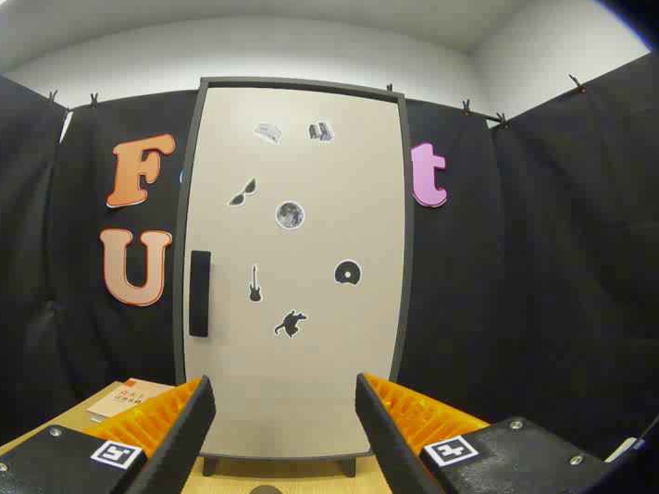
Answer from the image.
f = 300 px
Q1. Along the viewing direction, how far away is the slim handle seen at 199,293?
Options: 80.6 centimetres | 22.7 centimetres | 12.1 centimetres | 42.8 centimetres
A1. 42.8 centimetres

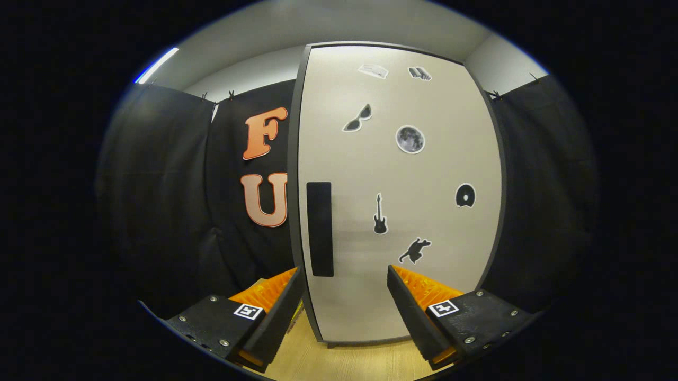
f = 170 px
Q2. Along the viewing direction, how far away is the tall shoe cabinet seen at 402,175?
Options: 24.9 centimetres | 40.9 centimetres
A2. 24.9 centimetres

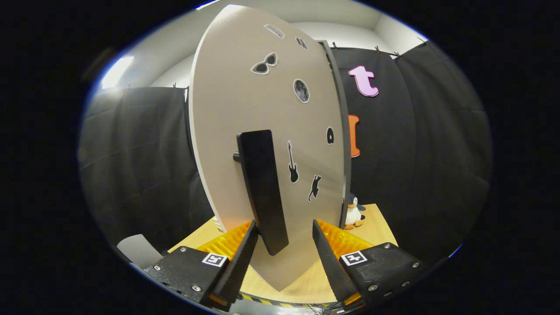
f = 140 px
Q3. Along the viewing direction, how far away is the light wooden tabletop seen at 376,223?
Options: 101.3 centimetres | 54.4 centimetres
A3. 54.4 centimetres

